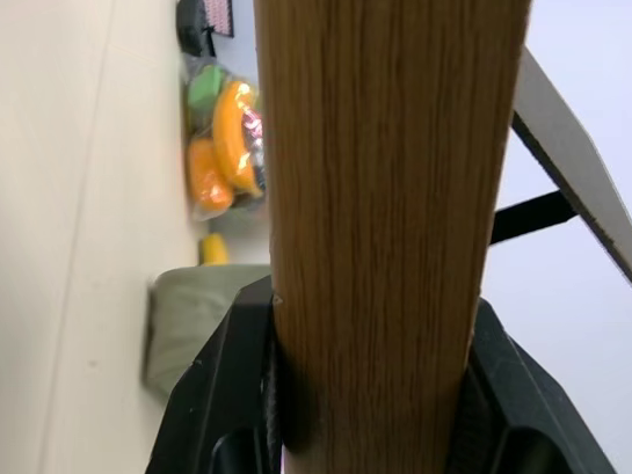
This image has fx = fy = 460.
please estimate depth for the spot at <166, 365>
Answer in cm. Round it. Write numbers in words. Thirty-four centimetres.
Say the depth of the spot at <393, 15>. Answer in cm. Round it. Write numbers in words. Five centimetres.
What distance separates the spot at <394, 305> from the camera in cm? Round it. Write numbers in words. Six centimetres.
